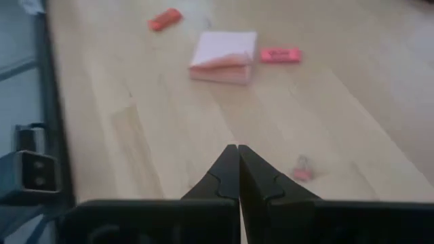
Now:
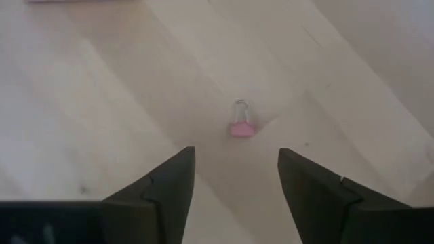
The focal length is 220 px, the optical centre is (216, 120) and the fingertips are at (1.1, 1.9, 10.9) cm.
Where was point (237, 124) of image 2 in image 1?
[298, 170]
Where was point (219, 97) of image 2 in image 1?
[289, 151]
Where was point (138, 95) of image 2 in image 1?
[238, 139]
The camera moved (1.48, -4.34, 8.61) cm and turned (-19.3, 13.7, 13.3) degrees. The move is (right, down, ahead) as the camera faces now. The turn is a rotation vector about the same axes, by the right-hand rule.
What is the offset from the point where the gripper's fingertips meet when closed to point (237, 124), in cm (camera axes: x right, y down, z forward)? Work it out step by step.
Match in image 1: (298, 170)
Lens distortion: small
Corrected for the turn = (298, 170) rotated by (19.3, -13.7, -13.3) degrees = (242, 82)
Shift in y = 82 - 124 = -42 px
Pixels from centre = 82 - 120 = -38 px
Depth = (focal length * move down - pixels from centre * move ahead) / shift = (220 * (-4.34) - (-38) * 8.61) / (-42) = (-954.8 - (-327.18)) / (-42) = -627.62 / (-42) = 14.9 cm
Right of the camera = (x - centre x) * depth / focal length = (237 - 216) * 14.9 / 220 = 1.4 cm
Down from the camera = (y - centre y) * depth / focal length = (124 - 120) * 14.9 / 220 = 0.3 cm
Offset = (right, down, depth) - fingertips = (1.4, 0.3, 14.9) - (1.1, 1.9, 10.9) = (0.3, -1.6, 4.0) cm
Between the fingers? no
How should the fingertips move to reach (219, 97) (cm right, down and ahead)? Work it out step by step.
Match in image 1: (289, 151)
Lens distortion: small
Corrected for the turn = (289, 151) rotated by (19.3, -13.7, -13.3) degrees = (231, 65)
Shift in y = 65 - 97 = -32 px
Pixels from centre = 65 - 120 = -55 px
Depth = (focal length * move down - pixels from centre * move ahead) / shift = (220 * (-4.34) - (-55) * 8.61) / (-32) = (-954.8 - (-473.55)) / (-32) = -481.25 / (-32) = 15.0 cm
Right of the camera = (x - centre x) * depth / focal length = (219 - 216) * 15.0 / 220 = 0.2 cm
Down from the camera = (y - centre y) * depth / focal length = (97 - 120) * 15.0 / 220 = -1.6 cm
Offset = (right, down, depth) - fingertips = (0.2, -1.6, 15.0) - (1.1, 1.9, 10.9) = (-0.9, -3.5, 4.1) cm
Between the fingers? no
